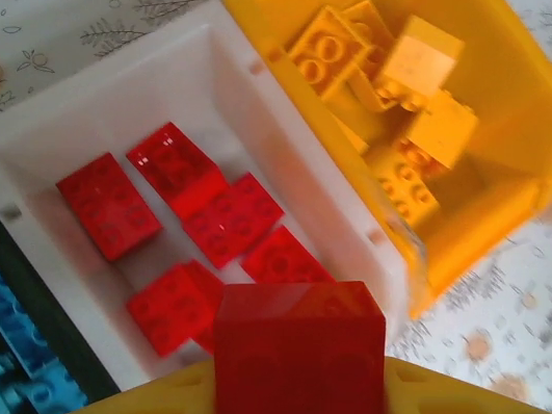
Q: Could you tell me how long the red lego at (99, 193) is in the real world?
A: approximately 1.9 in
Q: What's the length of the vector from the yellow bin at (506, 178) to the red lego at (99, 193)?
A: approximately 9.3 in
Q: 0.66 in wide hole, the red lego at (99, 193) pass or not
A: no
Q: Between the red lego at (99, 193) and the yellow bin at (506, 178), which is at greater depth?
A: the yellow bin
